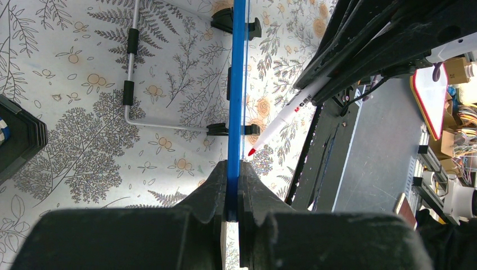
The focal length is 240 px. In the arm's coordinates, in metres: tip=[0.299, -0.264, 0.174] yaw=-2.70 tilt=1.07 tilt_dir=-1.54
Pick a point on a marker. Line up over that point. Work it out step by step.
Marker: pixel (305, 94)
Spot straight below the gripper: (156, 160)
Offset right in the image ≈ 0.045 m
Offset up in the image ≈ 0.049 m
Image right, in the arm's axes = (cos(yaw), sin(yaw)) = (cos(-2.70), sin(-2.70)) = (-0.904, -0.427)
Image up, in the arm's axes = (-sin(yaw), cos(yaw)) = (0.427, -0.904)
Move = offset right × image right + offset up × image up = 0.045 × (-0.904, -0.427) + 0.049 × (0.427, -0.904) = (-0.020, -0.064) m
New position = tip + move = (0.299, -0.264) + (-0.020, -0.064) = (0.279, -0.328) m
Length of the move = √((-0.020)² + (-0.064)²) = 0.067 m
Already lined up (within 0.02 m)? 0.067 ≥ 0.02, so no
